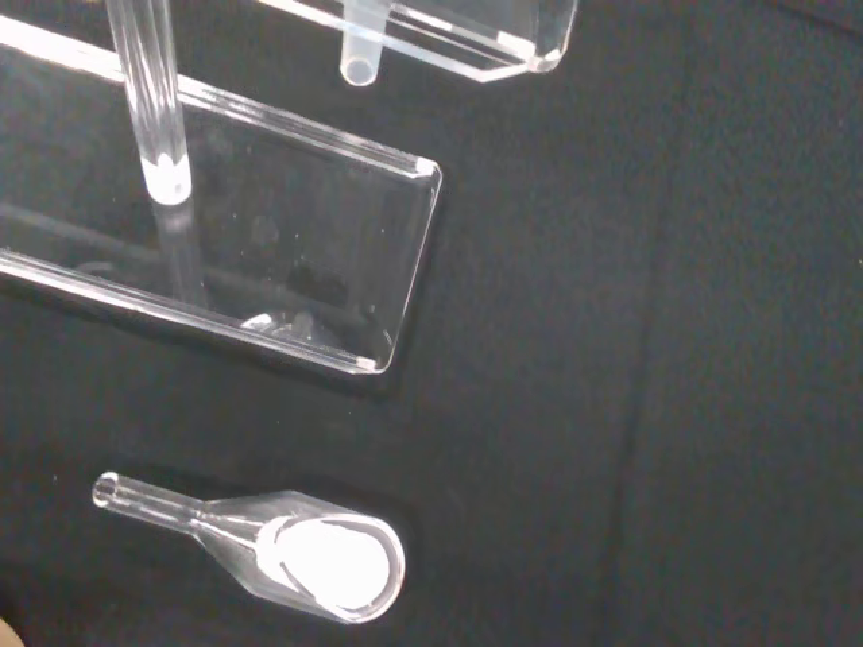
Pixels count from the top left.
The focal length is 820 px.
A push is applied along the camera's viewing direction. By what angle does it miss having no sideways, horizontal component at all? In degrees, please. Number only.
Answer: 23
